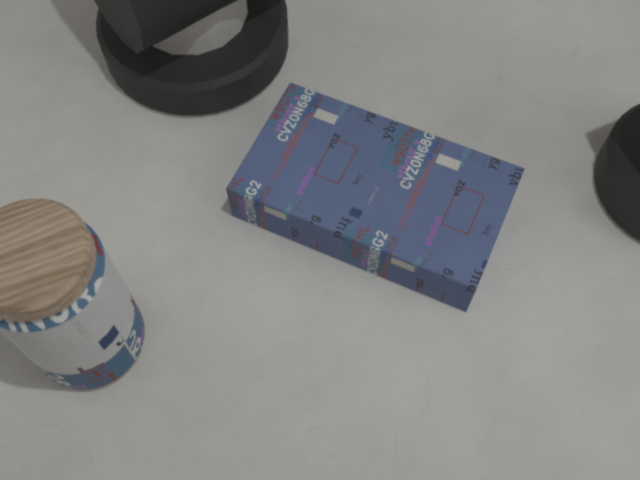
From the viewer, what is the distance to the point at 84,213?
0.514 m

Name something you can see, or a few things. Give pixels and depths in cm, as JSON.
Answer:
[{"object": "box", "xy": [375, 194], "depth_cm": 47.8}]

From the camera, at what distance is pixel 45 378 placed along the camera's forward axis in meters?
0.462

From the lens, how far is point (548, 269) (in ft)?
1.621

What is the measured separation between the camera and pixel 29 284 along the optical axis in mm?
356

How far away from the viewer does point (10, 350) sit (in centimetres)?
47.0

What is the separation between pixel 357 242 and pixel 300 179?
56 millimetres

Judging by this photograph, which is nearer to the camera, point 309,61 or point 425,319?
point 425,319

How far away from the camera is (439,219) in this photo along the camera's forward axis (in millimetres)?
469

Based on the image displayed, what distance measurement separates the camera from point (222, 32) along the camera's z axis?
1.725 ft

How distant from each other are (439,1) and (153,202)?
0.277 meters

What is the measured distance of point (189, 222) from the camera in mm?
511

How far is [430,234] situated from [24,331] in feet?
0.775

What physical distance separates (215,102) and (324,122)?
0.283 feet

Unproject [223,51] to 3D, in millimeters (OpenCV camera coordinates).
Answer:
(-68, -132, 534)

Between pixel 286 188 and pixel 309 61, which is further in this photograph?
pixel 309 61

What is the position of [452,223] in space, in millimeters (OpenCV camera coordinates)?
(81, -10, 468)

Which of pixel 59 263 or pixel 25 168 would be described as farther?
pixel 25 168
